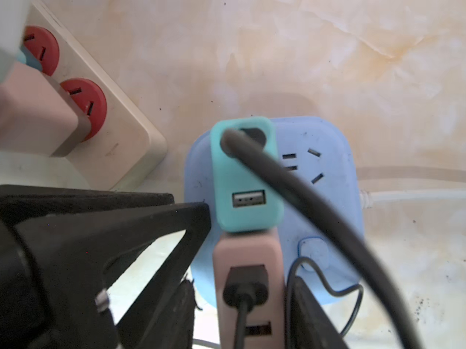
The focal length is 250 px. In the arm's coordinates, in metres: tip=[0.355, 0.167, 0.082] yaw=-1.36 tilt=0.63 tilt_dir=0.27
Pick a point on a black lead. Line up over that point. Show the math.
Black lead: pixel (240, 329)
Where the gripper would land: (242, 294)
Offset right in the image: about 0.001 m
Offset up in the image: about -0.002 m
Image right, in the arm's axes = (cos(yaw), sin(yaw)) = (cos(-1.36), sin(-1.36)) = (0.209, -0.978)
Image up, in the arm's axes = (-sin(yaw), cos(yaw)) = (0.978, 0.209)
Move = offset right * image right + offset up * image up = 0.001 * (0.209, -0.978) + (-0.002) * (0.978, 0.209) = (-0.002, -0.001) m
Goal = tip + move = (0.355, 0.167) + (-0.002, -0.001) = (0.353, 0.166) m
Length of the move = sqrt((-0.002)^2 + (-0.001)^2) = 0.002 m
Lined up before moving (within 0.02 m)? 0.002 < 0.02, so yes
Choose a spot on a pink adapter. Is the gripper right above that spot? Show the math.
Pink adapter: pixel (249, 249)
Where the gripper would land: (242, 294)
Offset right in the image: about 0.004 m
Offset up in the image: about 0.017 m
Image right, in the arm's axes = (cos(yaw), sin(yaw)) = (cos(-1.36), sin(-1.36)) = (0.209, -0.978)
Image up, in the arm's axes = (-sin(yaw), cos(yaw)) = (0.978, 0.209)
Move = offset right * image right + offset up * image up = 0.004 * (0.209, -0.978) + 0.017 * (0.978, 0.209) = (0.017, 0.000) m
Goal = tip + move = (0.355, 0.167) + (0.017, 0.000) = (0.372, 0.167) m
Length of the move = sqrt(0.017^2 + 0.000^2) = 0.017 m
Lined up (within 0.02 m)? 0.017 < 0.02, so yes
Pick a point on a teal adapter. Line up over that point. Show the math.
Teal adapter: pixel (225, 177)
Where the gripper would land: (242, 294)
Offset right in the image: about -0.006 m
Offset up in the image: about 0.041 m
Image right, in the arm's axes = (cos(yaw), sin(yaw)) = (cos(-1.36), sin(-1.36)) = (0.209, -0.978)
Image up, in the arm's axes = (-sin(yaw), cos(yaw)) = (0.978, 0.209)
Move = offset right * image right + offset up * image up = -0.006 * (0.209, -0.978) + 0.041 * (0.978, 0.209) = (0.039, 0.014) m
Goal = tip + move = (0.355, 0.167) + (0.039, 0.014) = (0.394, 0.181) m
Length of the move = sqrt(0.039^2 + 0.014^2) = 0.041 m
Lined up before moving (within 0.02 m)? 0.041 >= 0.02, so no
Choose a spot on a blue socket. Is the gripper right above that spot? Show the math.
Blue socket: pixel (340, 184)
Where the gripper would land: (242, 294)
Offset right in the image: about 0.054 m
Offset up in the image: about 0.042 m
Image right, in the arm's axes = (cos(yaw), sin(yaw)) = (cos(-1.36), sin(-1.36)) = (0.209, -0.978)
Image up, in the arm's axes = (-sin(yaw), cos(yaw)) = (0.978, 0.209)
Move = offset right * image right + offset up * image up = 0.054 * (0.209, -0.978) + 0.042 * (0.978, 0.209) = (0.052, -0.044) m
Goal = tip + move = (0.355, 0.167) + (0.052, -0.044) = (0.407, 0.123) m
Length of the move = sqrt(0.052^2 + (-0.044)^2) = 0.068 m
Lined up (within 0.02 m)? 0.068 >= 0.02, so no
